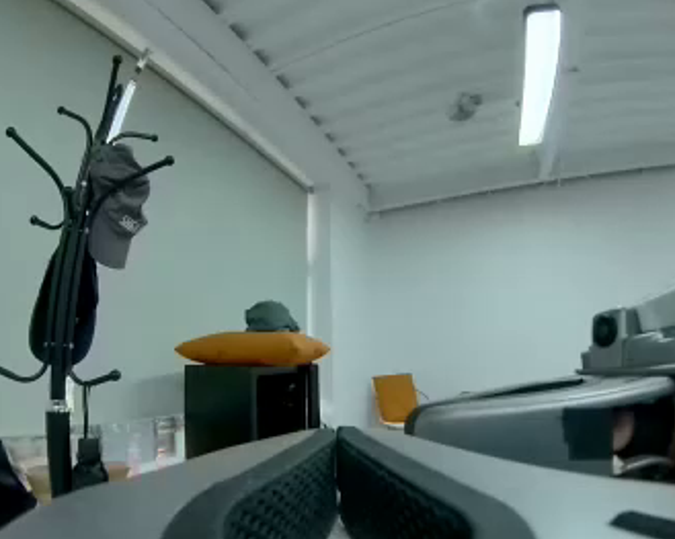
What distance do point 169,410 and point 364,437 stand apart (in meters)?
1.505

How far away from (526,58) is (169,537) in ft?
6.777

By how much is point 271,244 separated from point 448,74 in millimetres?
1741

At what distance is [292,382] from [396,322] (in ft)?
6.774

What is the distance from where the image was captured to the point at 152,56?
1.328 m

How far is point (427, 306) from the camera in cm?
308.5

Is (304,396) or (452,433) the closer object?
(452,433)

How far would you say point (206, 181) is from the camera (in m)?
1.710

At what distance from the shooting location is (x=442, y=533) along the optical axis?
57 millimetres

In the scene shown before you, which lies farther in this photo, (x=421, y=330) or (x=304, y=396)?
(x=421, y=330)

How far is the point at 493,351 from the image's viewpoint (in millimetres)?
2698

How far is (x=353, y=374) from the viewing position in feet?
8.784

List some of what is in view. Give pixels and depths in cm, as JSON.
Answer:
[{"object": "umbrella", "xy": [64, 289], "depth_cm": 49.9}]

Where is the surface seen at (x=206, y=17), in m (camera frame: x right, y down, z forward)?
(-0.731, -1.437, 1.401)

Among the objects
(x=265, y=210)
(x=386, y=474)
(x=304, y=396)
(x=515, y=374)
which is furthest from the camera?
(x=515, y=374)

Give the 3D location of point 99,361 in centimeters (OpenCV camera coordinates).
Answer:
(-93.8, 35.5, 100.4)

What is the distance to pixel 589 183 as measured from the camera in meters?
2.668

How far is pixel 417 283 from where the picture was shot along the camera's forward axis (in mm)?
3190
